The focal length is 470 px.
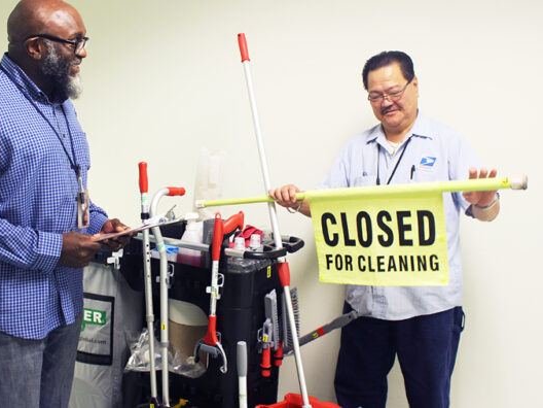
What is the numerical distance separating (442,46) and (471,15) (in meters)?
0.15

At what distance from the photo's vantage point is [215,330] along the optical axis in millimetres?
1640

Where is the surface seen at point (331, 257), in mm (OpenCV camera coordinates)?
(188, 167, 1497)

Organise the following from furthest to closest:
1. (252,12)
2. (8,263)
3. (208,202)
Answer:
(252,12)
(208,202)
(8,263)

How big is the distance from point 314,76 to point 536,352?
1.46 metres

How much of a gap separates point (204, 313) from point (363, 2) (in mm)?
1456

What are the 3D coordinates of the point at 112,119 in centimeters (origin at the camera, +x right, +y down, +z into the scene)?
(-87, -47, 253)

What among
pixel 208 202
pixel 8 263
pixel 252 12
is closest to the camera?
pixel 8 263

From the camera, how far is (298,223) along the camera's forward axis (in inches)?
87.2

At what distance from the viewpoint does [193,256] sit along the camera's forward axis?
68.9 inches

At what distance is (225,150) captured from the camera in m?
2.31

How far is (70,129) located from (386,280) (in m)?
1.13

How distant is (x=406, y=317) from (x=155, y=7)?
189 centimetres

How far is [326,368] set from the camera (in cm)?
223

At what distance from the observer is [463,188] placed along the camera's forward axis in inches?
50.5

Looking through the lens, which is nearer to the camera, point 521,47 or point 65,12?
point 65,12

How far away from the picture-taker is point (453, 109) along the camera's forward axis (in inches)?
77.1

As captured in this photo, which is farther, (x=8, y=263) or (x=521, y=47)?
(x=521, y=47)

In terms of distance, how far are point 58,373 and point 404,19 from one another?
189 centimetres

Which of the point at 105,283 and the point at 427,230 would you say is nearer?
the point at 427,230

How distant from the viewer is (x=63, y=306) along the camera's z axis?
4.65 feet

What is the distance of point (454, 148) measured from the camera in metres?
1.75

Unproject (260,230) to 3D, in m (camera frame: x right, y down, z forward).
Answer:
(-0.05, 0.11, 1.90)
